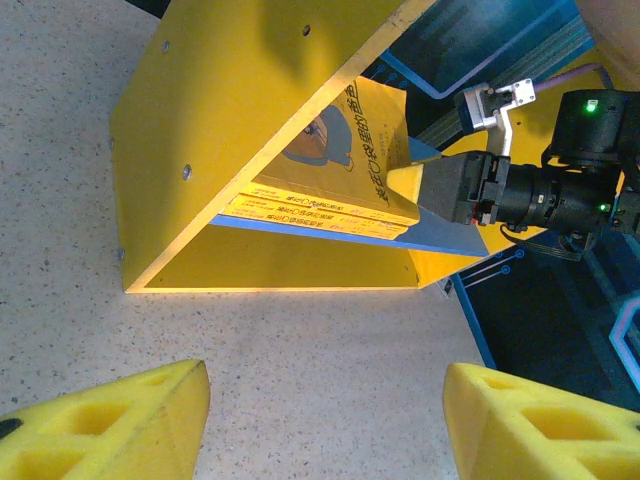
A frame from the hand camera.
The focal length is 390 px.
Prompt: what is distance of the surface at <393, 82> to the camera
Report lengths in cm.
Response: 78.8

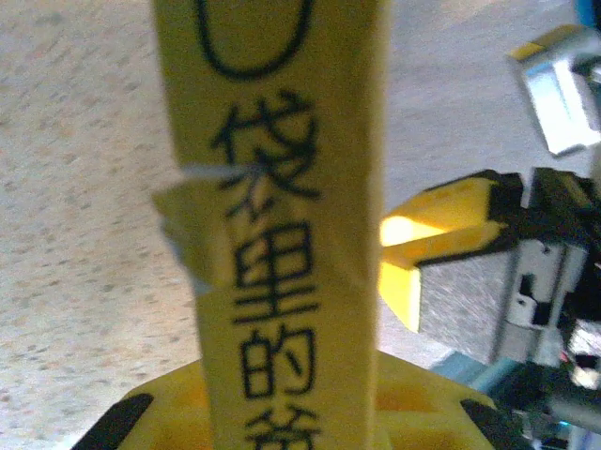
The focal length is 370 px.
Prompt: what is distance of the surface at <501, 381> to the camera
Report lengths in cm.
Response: 32.0

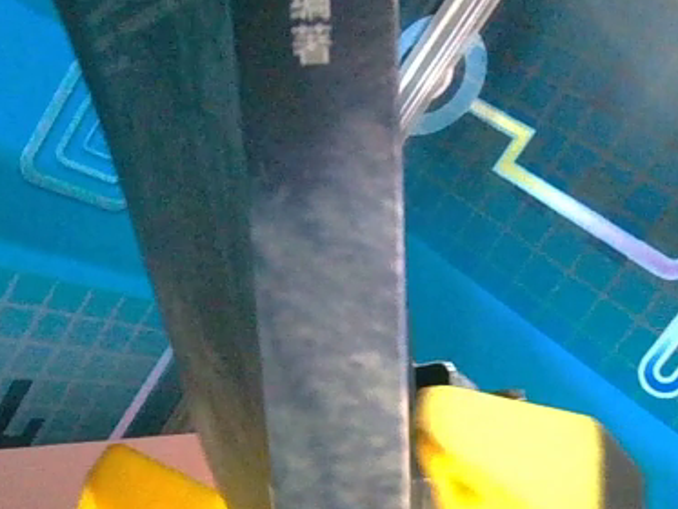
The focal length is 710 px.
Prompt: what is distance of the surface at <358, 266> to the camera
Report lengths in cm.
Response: 5.9

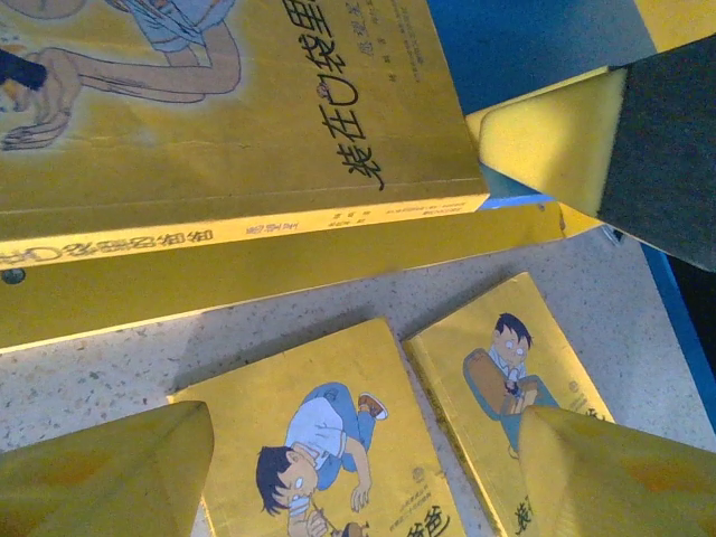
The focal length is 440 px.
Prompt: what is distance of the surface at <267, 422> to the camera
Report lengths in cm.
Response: 25.4

